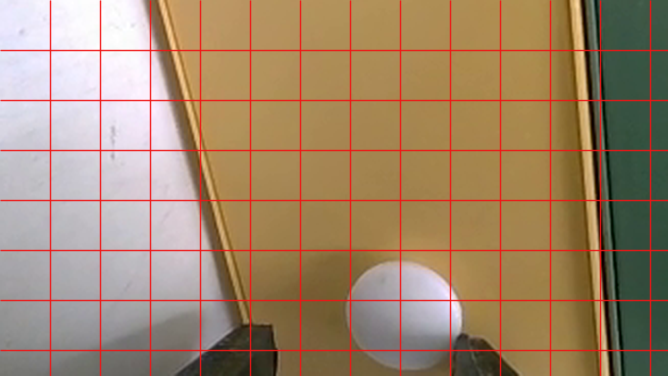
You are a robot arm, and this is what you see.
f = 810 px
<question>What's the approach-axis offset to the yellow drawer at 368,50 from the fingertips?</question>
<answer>3 centimeters.</answer>
